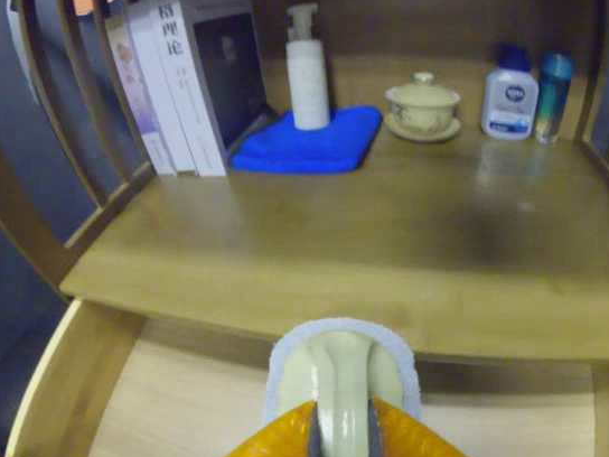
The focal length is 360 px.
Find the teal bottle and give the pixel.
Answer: 553,94
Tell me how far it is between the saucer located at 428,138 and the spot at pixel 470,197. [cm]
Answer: 11.6
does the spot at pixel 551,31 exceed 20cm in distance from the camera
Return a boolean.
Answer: True
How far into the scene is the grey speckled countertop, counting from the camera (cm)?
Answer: Grey speckled countertop not visible.
